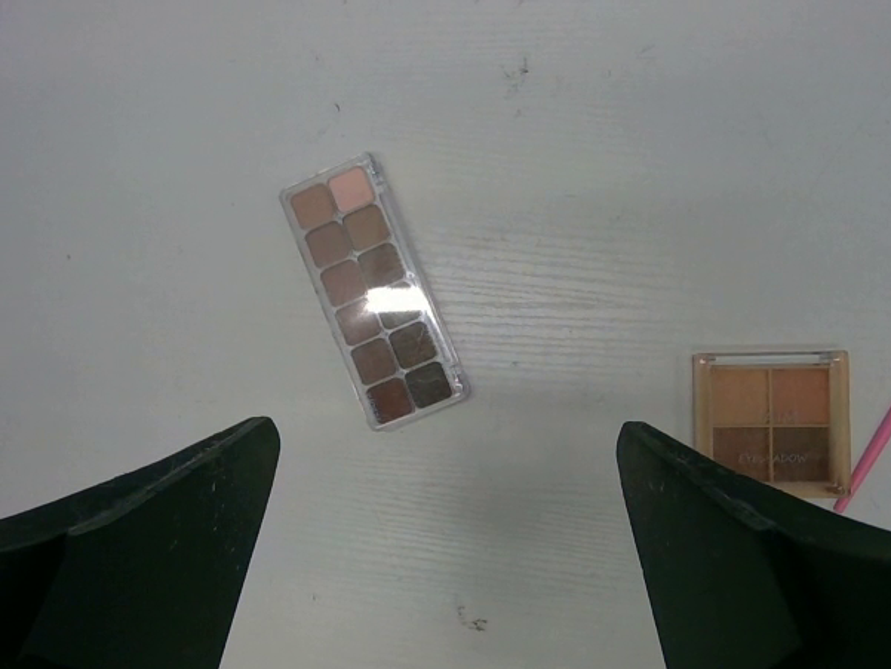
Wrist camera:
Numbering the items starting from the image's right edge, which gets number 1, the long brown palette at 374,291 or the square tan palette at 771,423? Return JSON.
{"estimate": "the square tan palette"}
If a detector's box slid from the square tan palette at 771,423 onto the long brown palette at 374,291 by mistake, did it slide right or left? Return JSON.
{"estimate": "left"}
